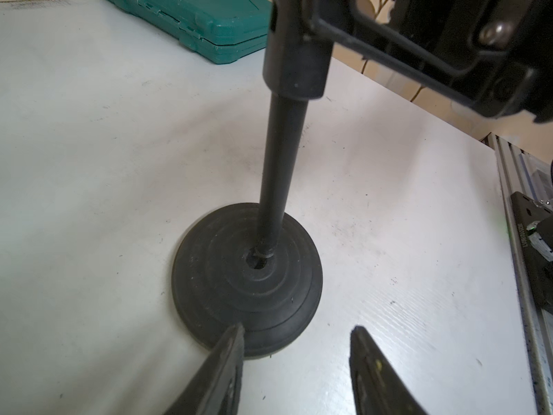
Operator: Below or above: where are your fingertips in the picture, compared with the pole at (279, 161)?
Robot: Below
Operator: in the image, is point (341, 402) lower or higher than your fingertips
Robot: Lower
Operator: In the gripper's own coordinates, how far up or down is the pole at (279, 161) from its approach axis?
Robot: 2.3 in up
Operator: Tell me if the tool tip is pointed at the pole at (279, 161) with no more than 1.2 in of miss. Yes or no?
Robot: No
